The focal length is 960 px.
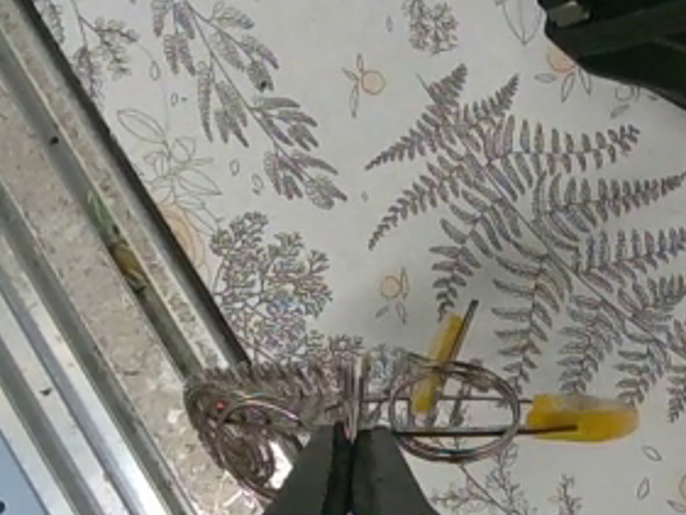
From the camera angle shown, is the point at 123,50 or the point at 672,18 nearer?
the point at 672,18

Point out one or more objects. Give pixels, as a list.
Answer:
- thin silvery keyring (455, 408)
- yellow-headed key (582, 421)

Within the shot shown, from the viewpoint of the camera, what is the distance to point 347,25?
1.143 feet

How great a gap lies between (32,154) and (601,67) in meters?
0.216

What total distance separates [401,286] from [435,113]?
62 mm

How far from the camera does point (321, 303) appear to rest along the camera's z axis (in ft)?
1.115

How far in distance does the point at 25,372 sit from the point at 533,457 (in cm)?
18.7

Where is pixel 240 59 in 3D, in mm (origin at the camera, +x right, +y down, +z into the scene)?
(-37, -71, 353)

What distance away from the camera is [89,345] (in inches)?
13.89

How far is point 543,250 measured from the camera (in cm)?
33.0

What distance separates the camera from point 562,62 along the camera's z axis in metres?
0.335

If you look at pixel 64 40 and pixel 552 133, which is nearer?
pixel 552 133

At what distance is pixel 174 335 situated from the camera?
0.348m

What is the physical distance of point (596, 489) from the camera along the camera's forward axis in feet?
1.047

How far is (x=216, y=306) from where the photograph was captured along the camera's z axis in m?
0.349

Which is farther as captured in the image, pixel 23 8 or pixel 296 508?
pixel 23 8

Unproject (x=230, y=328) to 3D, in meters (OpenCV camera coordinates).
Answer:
(-0.041, 0.026, 0.348)
